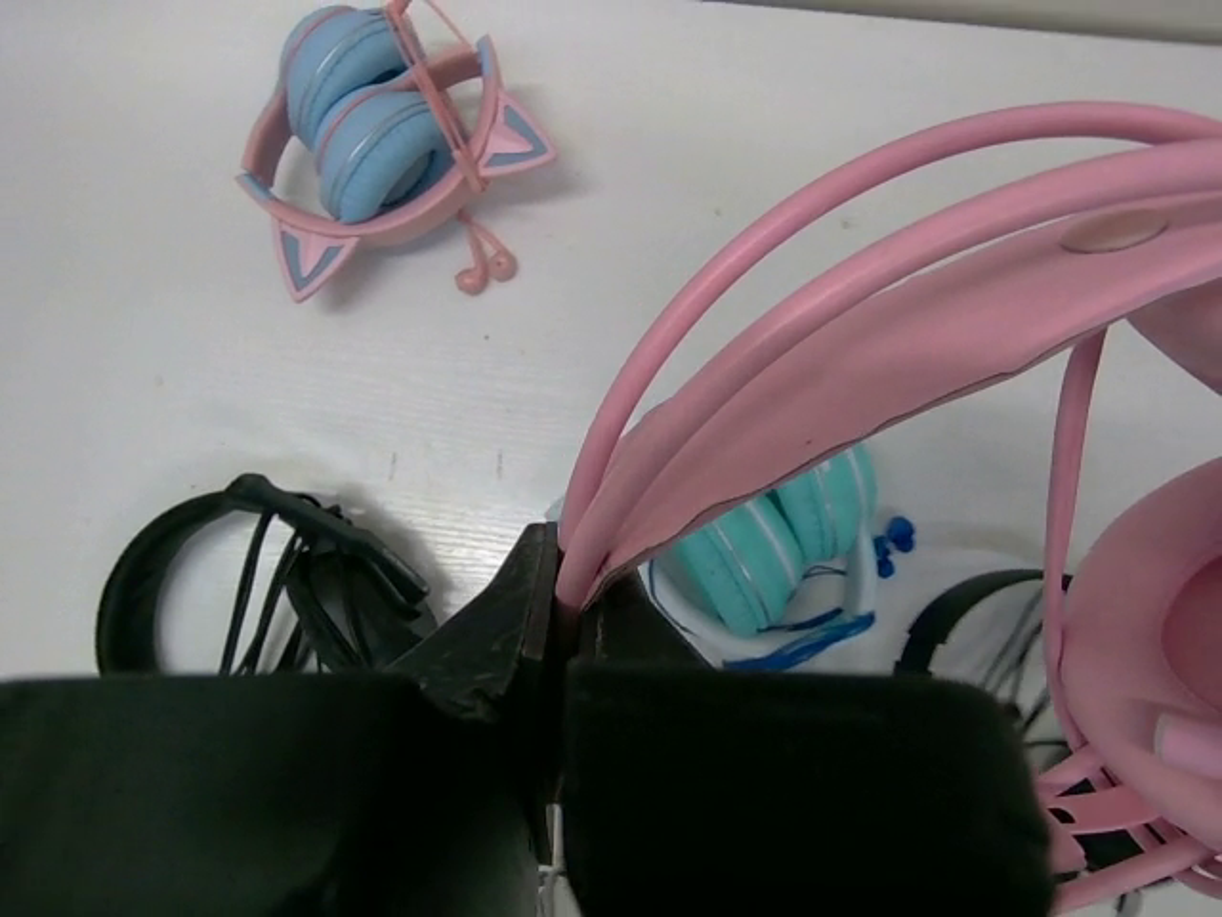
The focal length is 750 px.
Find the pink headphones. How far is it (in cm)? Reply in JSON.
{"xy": [363, 96], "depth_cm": 40.1}
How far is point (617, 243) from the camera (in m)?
0.47
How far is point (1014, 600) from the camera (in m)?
0.45
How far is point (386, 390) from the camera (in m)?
0.46
